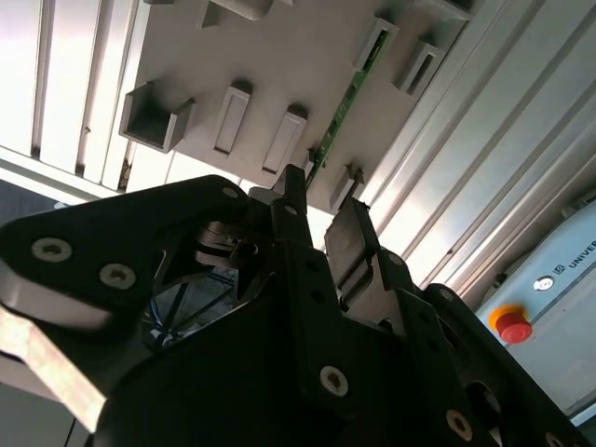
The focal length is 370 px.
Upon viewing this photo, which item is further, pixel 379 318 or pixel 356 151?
pixel 356 151

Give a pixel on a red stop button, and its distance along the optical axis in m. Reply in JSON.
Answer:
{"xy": [515, 326], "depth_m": 0.335}

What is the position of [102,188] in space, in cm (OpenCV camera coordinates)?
(-18.3, -3.0, 34.7)

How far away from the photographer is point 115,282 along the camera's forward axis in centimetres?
6.8

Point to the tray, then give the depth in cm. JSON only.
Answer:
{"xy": [270, 57], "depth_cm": 27.4}

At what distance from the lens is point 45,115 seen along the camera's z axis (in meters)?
0.31

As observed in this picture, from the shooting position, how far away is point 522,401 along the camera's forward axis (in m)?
0.09

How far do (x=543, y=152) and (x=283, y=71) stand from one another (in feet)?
0.75

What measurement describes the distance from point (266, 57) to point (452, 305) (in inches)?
8.95

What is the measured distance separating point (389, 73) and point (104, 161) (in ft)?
0.85

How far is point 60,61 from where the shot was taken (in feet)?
0.95

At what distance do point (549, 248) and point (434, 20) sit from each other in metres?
0.21

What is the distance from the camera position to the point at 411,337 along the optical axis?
0.283 feet

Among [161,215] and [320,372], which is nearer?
[320,372]

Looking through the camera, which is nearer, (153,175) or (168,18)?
(168,18)

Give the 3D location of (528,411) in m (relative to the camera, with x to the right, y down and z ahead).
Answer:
(0.055, 0.045, 0.087)

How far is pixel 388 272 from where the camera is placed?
0.12 meters

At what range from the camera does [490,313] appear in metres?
0.35

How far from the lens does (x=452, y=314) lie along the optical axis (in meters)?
0.11

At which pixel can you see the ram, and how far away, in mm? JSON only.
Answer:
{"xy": [344, 104], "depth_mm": 286}
